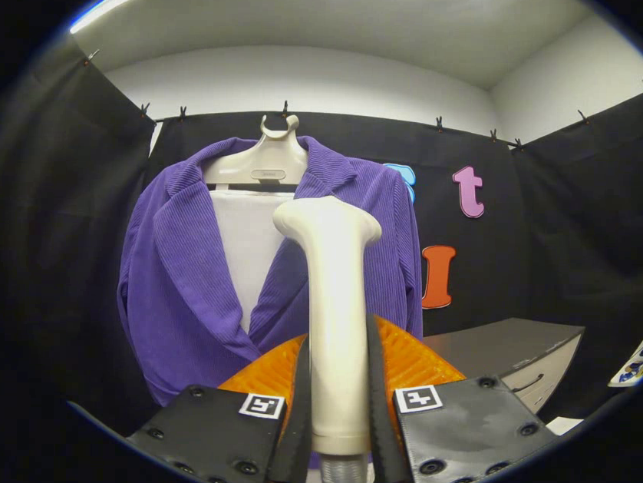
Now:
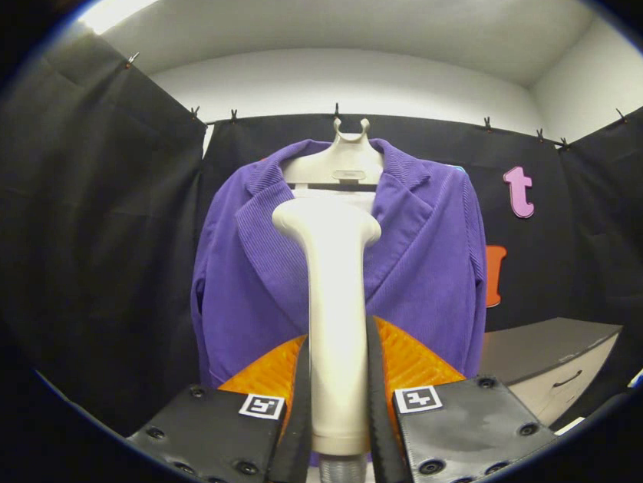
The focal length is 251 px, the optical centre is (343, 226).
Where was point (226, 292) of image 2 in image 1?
[148, 297]
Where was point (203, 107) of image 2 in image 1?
[153, 105]
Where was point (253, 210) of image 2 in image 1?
[169, 212]
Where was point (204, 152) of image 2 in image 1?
[151, 150]
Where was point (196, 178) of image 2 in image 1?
[141, 177]
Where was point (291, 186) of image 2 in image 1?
[211, 186]
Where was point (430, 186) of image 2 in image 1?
[357, 186]
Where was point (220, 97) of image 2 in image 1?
[171, 94]
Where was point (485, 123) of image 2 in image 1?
[437, 122]
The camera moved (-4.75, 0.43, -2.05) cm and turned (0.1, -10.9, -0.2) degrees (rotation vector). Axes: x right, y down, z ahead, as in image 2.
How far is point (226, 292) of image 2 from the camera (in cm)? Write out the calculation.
Match in image 1: (148, 297)
Lens distortion: too large to triangulate
Depth ≈ 31.4 cm
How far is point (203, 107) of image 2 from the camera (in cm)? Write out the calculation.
Match in image 1: (153, 105)
Lens distortion: too large to triangulate
Depth ≈ 160.6 cm
